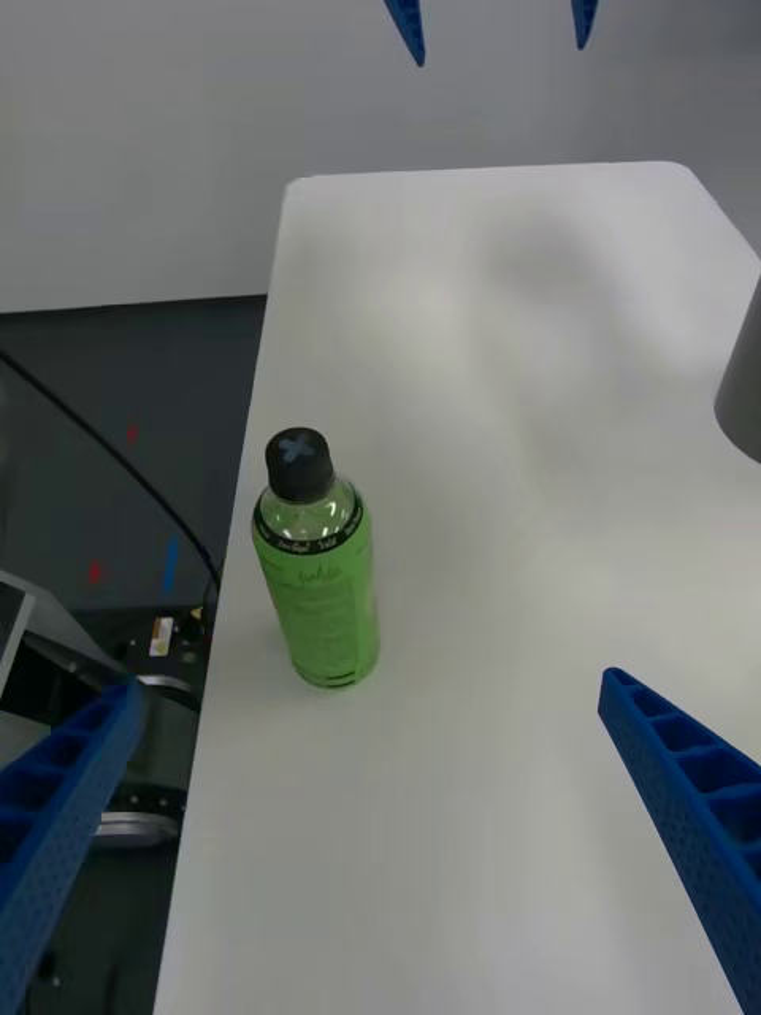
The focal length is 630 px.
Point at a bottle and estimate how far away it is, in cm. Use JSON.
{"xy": [317, 571], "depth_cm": 31.3}
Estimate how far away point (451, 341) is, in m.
0.669
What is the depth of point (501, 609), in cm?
46.3
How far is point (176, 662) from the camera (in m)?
1.026
